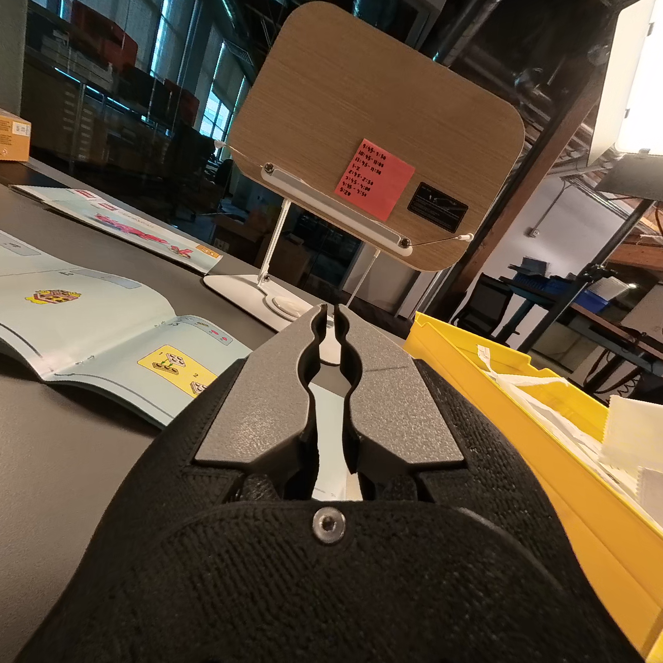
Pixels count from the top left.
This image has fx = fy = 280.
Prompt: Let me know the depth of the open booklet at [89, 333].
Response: 7.6 inches

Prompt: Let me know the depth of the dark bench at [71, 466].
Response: 5.1 inches

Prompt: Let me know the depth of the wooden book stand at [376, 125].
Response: 14.0 inches

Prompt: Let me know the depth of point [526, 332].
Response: 195.8 inches

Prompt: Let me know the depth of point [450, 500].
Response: 2.2 inches

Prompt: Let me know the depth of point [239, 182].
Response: 184.0 inches

